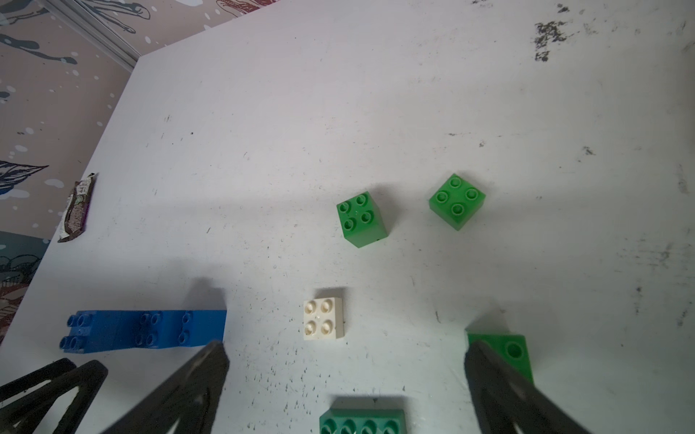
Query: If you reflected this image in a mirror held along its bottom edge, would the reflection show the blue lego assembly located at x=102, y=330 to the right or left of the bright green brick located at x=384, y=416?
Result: left
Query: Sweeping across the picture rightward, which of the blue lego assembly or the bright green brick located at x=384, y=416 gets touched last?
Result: the bright green brick
